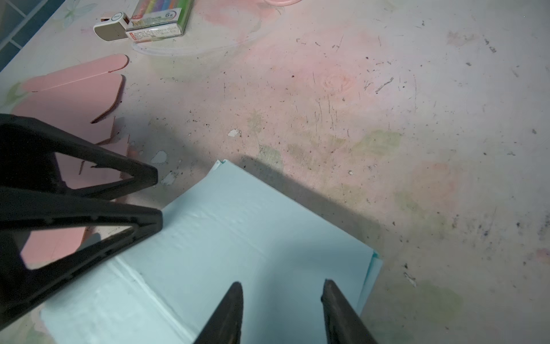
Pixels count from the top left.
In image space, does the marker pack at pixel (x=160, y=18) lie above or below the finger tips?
above

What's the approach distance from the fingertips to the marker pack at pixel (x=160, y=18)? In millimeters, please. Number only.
346

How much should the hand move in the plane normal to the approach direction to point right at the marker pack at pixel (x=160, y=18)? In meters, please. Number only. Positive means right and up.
[-0.19, 0.17]

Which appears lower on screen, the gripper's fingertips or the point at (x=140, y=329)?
the point at (x=140, y=329)

